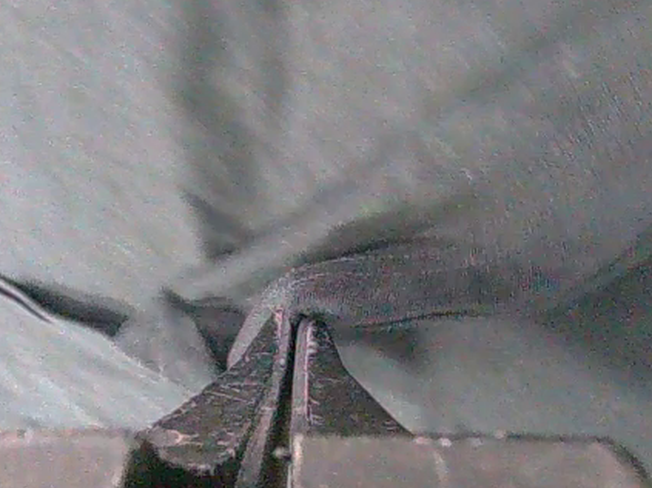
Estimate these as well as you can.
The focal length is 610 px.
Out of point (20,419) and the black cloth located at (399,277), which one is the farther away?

point (20,419)

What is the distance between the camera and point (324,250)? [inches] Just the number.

6.8

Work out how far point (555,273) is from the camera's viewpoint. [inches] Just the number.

5.7

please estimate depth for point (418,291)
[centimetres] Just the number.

16.0

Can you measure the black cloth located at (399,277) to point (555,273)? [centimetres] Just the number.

3.9

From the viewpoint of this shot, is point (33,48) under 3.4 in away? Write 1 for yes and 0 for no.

0

